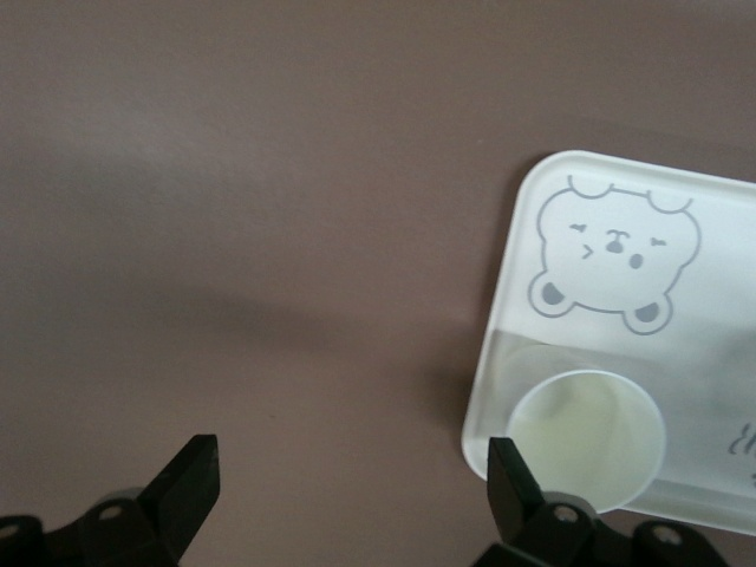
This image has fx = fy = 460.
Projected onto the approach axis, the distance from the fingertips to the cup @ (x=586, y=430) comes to 13.4 cm.
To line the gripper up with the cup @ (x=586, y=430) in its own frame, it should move 14.6 cm right and 4.4 cm down.
